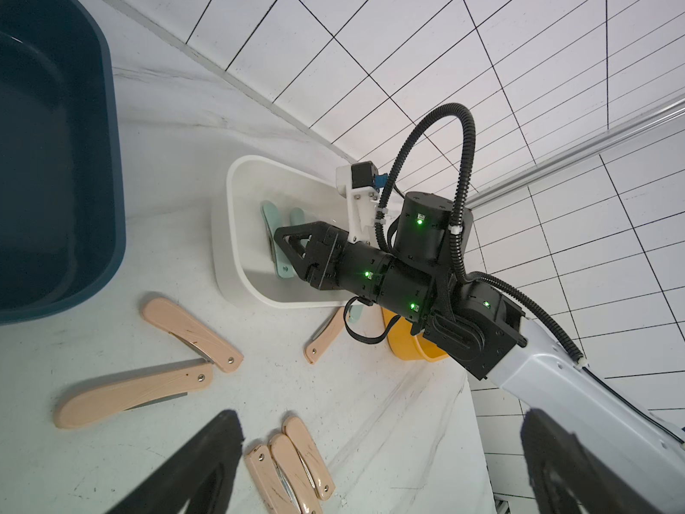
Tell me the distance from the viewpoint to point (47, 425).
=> 9 inches
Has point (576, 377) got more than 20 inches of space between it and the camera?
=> nope
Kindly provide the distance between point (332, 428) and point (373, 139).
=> 19 inches
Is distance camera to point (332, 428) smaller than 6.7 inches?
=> nope
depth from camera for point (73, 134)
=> 11 inches
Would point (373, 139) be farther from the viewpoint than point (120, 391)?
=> yep
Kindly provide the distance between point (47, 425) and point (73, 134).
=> 8 inches
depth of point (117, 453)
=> 9 inches
